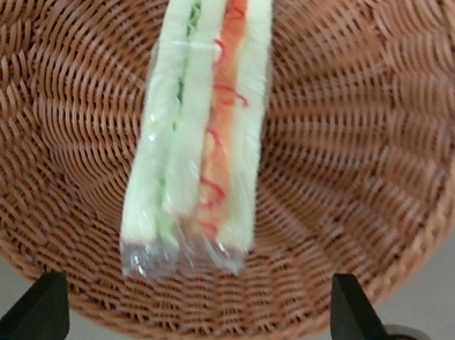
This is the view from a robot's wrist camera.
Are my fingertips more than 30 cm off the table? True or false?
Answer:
false
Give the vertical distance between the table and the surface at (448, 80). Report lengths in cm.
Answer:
approximately 4.5 cm
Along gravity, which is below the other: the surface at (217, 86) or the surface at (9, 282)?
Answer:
the surface at (9, 282)
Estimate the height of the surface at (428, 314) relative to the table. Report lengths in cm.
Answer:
approximately 0.0 cm
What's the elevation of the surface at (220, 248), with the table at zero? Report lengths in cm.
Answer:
approximately 13.1 cm
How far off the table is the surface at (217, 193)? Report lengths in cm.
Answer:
approximately 11.9 cm
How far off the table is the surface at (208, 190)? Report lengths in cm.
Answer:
approximately 11.9 cm
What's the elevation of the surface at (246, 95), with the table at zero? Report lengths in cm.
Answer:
approximately 8.4 cm
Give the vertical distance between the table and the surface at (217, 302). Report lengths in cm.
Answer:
approximately 3.6 cm
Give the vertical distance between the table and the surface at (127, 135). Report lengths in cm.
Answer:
approximately 1.6 cm
